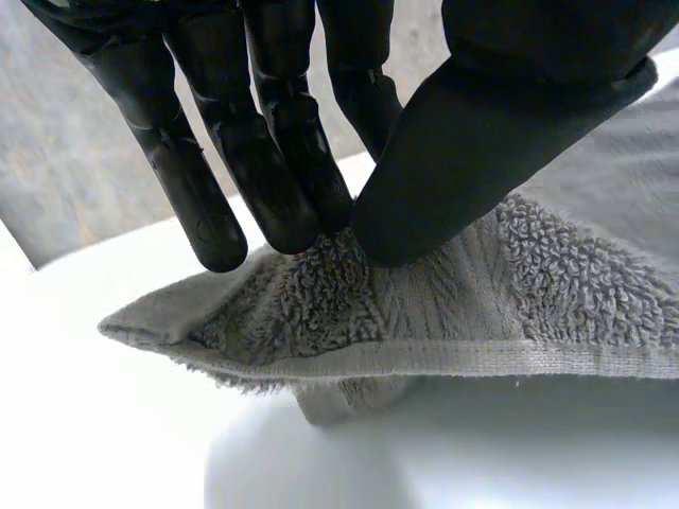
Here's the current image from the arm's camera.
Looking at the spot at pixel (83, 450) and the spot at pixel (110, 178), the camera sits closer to the spot at pixel (83, 450).
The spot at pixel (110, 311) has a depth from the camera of 0.406 meters.
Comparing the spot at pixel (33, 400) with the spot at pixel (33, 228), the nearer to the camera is the spot at pixel (33, 400).
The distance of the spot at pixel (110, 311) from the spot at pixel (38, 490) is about 0.203 meters.
